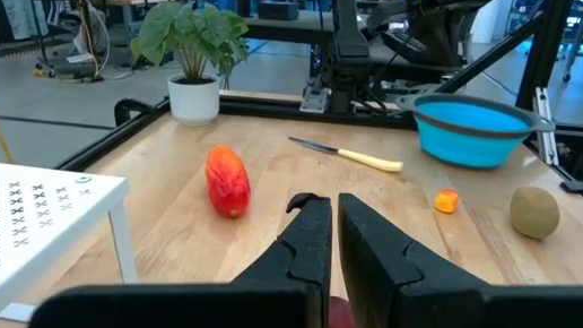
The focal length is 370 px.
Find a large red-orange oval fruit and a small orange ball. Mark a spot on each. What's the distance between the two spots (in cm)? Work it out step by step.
Large red-orange oval fruit: pixel (228, 182), depth ≈ 42.4 cm
Small orange ball: pixel (446, 199), depth ≈ 46.3 cm
Offset across the image ≈ 27.0 cm
Depth offset = 46.3 - 42.4 = 3.9 cm
Distance = √(offset across the image² + depth offset²) = √(27.0² + 3.9²) = 27.3 cm
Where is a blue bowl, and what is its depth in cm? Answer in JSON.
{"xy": [484, 138], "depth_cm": 53.9}
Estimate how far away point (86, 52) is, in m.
4.385
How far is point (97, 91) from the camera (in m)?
3.731
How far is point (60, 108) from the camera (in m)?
3.233
